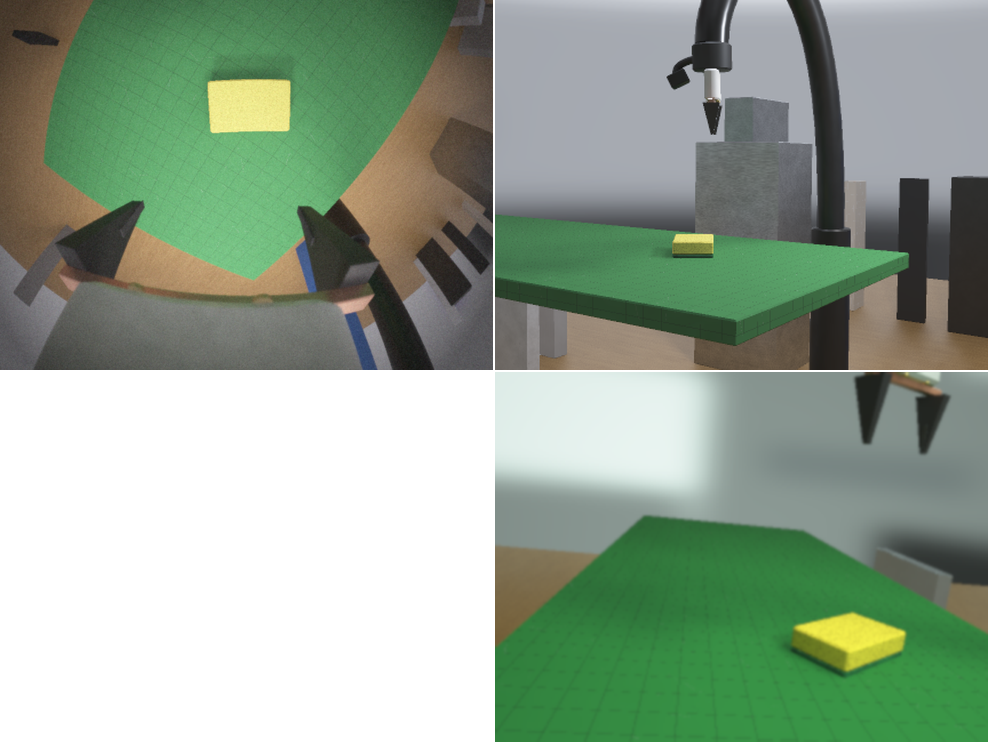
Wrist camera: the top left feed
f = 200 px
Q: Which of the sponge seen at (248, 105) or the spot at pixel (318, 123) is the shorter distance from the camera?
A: The sponge seen at (248, 105).
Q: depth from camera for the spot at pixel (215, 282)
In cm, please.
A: 179.3 cm.
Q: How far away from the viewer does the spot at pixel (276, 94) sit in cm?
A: 25.3 cm.
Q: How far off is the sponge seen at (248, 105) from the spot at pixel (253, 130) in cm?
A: 3.6 cm.
